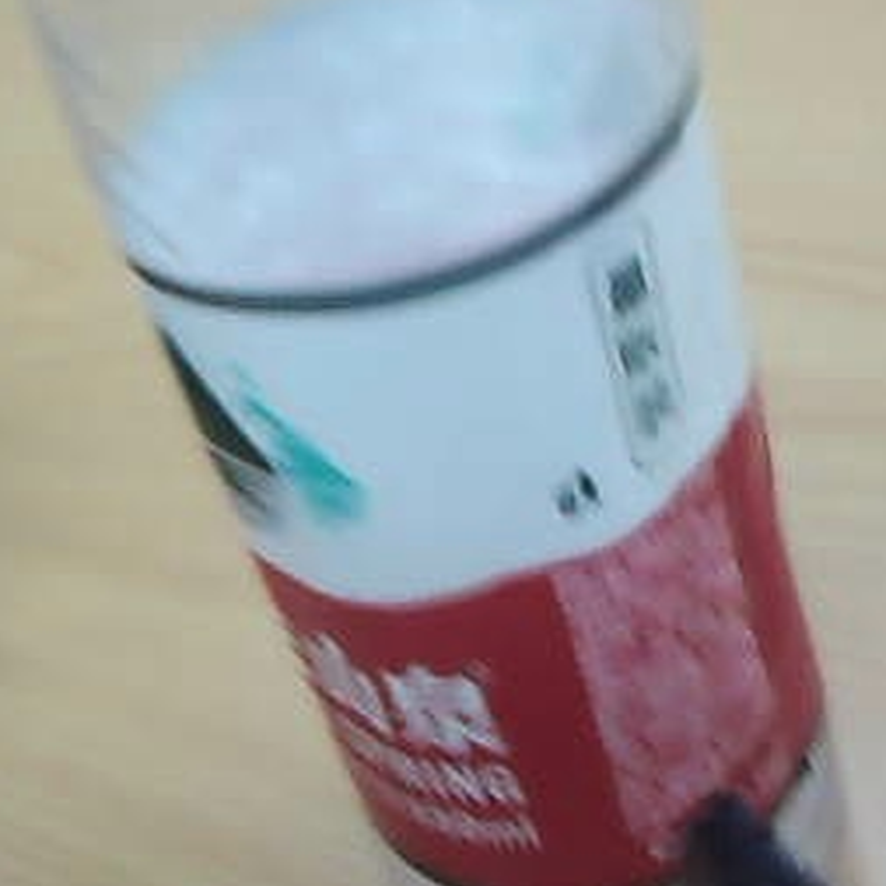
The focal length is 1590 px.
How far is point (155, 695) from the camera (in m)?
0.290
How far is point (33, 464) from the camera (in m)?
0.361
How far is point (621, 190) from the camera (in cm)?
14.5
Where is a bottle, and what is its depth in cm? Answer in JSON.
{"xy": [474, 29], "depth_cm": 13.4}
